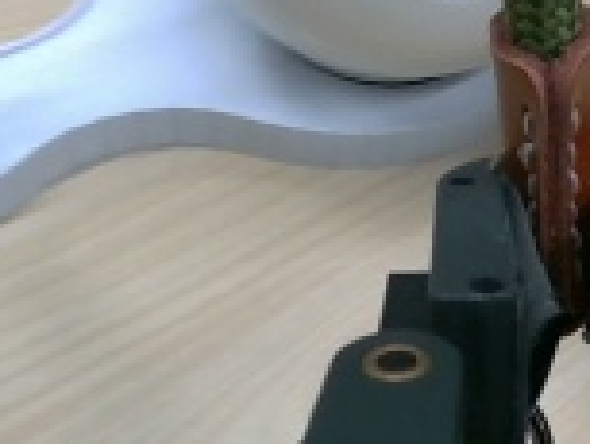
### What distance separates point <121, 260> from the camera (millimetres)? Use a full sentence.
Looking through the camera, point <121, 260> is about 250 millimetres away.

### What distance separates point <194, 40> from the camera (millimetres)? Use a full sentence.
The z-distance from the camera to point <194, 40> is 297 millimetres.

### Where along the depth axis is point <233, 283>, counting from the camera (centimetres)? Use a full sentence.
Along the camera's viewing axis, point <233, 283> is 24.7 centimetres out.

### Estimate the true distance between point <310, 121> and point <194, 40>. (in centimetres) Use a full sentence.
The 3D distance between point <310, 121> and point <194, 40> comes to 5.4 centimetres.

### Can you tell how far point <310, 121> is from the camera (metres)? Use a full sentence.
The estimated depth of point <310, 121> from the camera is 0.274 metres.

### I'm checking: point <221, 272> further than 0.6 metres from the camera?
No.

